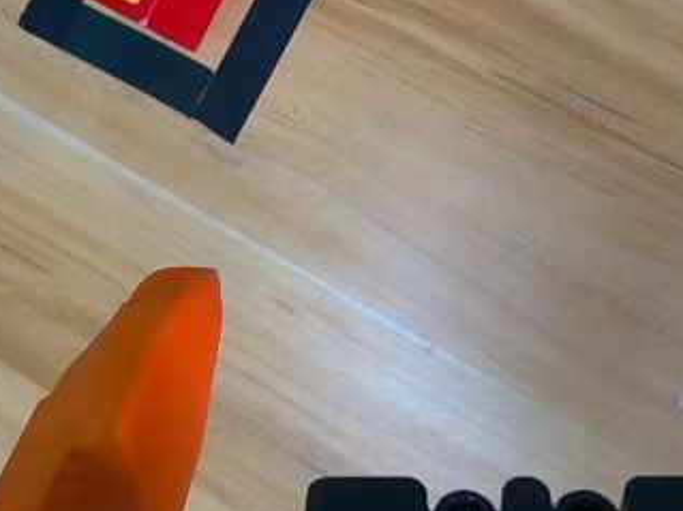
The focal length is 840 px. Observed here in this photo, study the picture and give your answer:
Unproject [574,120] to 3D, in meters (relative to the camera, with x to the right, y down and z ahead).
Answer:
(0.082, -0.047, 0.288)

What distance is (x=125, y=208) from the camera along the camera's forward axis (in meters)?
0.33

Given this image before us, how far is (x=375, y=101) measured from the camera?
30.5 cm

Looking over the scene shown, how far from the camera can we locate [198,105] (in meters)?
0.32

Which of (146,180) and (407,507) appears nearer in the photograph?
(407,507)

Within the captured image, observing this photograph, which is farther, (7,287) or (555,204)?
(7,287)

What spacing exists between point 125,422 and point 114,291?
24.0 cm

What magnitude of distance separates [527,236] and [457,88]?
5.9 centimetres

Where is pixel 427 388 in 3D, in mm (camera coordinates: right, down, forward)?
(31, 48, 301)

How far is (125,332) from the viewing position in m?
0.12

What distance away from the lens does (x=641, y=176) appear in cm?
28.2

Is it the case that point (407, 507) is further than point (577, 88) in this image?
No

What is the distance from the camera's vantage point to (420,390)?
302mm

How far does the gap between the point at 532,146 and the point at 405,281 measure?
66 mm

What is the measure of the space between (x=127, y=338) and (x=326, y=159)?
0.20 m

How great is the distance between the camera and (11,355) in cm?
34.2

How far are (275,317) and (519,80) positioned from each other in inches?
4.87

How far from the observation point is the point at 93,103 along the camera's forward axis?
33.3 centimetres

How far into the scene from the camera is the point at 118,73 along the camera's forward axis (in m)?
0.33

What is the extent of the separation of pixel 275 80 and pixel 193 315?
204 millimetres

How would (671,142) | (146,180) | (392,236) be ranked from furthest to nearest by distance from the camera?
(146,180), (392,236), (671,142)

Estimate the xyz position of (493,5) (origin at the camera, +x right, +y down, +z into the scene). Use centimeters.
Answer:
(5.4, -8.9, 29.5)

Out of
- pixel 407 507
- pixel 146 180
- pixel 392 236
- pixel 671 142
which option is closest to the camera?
pixel 407 507
